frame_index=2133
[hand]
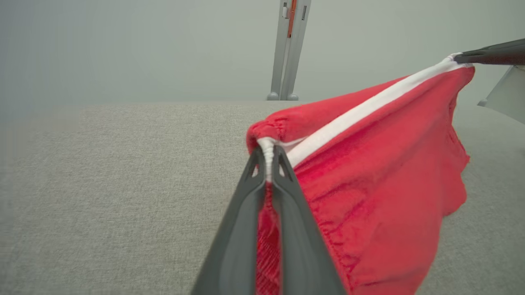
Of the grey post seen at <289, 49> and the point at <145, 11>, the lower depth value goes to the point at <145, 11>.
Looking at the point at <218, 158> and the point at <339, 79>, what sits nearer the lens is the point at <218, 158>.
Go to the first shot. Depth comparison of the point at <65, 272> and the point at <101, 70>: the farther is the point at <101, 70>.
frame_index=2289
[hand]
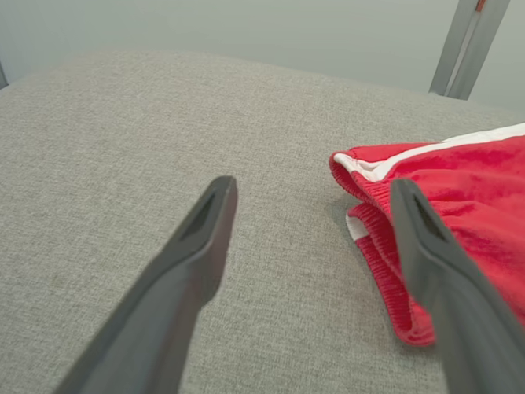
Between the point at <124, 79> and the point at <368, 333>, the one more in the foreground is the point at <368, 333>.
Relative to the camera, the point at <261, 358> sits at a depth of 0.193 m.
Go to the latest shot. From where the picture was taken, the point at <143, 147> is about 0.307 m away.
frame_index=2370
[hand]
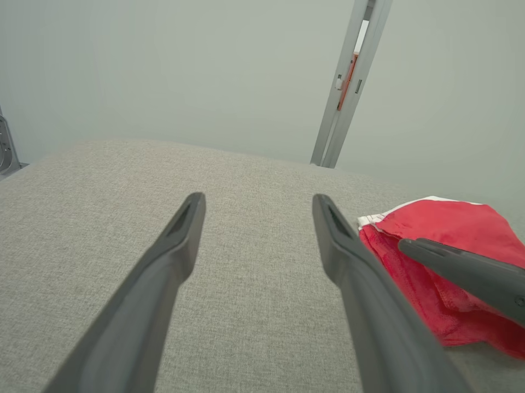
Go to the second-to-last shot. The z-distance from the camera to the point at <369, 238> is 0.236 m.
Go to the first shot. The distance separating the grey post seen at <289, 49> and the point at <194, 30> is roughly 0.276 m.
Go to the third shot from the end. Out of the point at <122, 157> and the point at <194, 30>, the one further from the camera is the point at <194, 30>.
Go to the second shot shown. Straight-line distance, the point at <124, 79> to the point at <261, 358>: 0.324 m.
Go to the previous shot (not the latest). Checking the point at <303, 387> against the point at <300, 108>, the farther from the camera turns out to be the point at <300, 108>.
